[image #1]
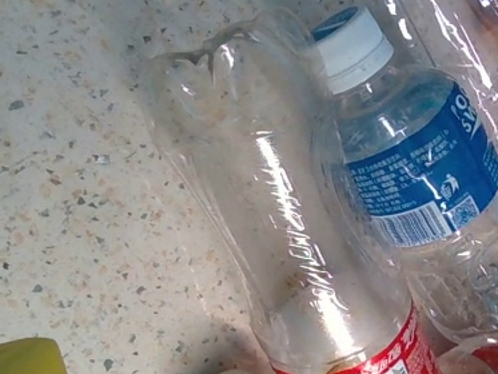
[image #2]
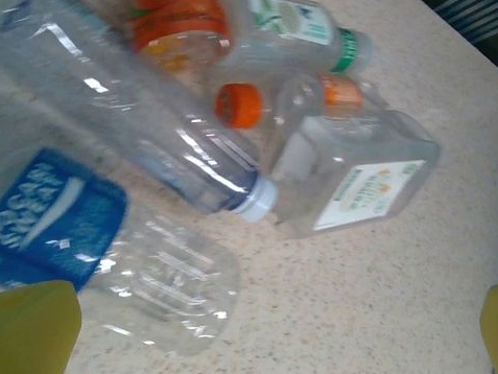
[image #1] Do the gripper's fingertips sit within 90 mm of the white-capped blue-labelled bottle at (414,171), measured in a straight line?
no
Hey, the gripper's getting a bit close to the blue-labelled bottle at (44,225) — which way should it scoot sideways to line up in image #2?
left
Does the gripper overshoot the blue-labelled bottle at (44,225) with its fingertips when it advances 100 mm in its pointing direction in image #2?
yes
